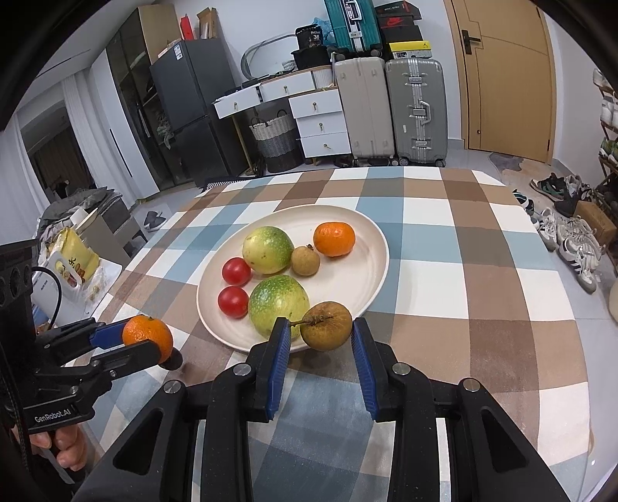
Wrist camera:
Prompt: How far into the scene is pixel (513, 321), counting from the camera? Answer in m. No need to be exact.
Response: Around 0.15 m.

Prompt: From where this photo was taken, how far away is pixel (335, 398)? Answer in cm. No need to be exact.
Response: Around 15 cm.

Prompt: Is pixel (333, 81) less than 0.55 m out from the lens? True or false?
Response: False.

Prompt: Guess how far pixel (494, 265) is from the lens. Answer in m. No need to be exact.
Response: Around 0.20 m.

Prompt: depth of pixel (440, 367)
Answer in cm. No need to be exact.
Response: Around 15 cm.

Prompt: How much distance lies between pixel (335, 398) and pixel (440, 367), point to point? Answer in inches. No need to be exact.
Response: Around 3 in.

